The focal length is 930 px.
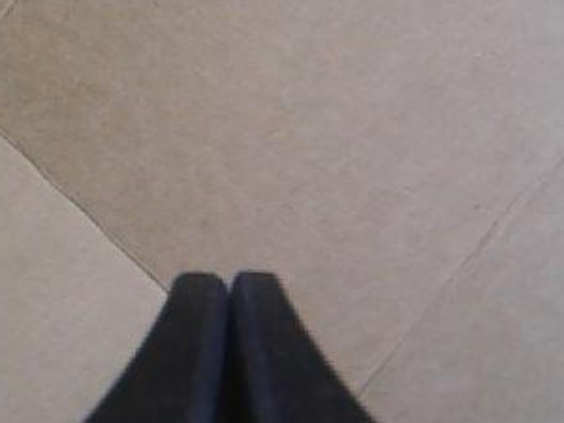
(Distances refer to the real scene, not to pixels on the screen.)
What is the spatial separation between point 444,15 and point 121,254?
5.43 inches

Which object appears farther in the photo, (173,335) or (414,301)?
(414,301)

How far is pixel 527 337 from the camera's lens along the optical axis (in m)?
0.293

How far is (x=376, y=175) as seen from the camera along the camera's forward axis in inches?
12.27

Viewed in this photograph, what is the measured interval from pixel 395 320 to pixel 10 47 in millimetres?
169

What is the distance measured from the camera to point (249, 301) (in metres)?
0.111

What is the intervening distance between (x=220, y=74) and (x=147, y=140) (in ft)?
0.114

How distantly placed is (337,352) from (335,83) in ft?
0.294

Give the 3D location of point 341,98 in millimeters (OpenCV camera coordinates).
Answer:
(20, -39, 319)

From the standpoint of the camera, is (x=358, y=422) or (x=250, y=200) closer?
(x=358, y=422)

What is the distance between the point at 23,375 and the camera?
30.7 centimetres

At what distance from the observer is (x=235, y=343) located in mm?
101

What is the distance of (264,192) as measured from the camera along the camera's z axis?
314mm

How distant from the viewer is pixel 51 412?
0.996 ft

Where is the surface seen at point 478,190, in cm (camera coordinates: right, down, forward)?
(6.3, -0.7, 30.6)

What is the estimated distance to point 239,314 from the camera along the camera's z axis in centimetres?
10.6

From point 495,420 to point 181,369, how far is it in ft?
0.700

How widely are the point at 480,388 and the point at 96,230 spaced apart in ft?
0.435

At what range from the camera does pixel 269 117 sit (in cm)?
32.0

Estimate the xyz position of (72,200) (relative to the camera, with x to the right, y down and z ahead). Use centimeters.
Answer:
(-7.3, -0.4, 32.2)

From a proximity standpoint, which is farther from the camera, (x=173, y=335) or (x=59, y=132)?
(x=59, y=132)
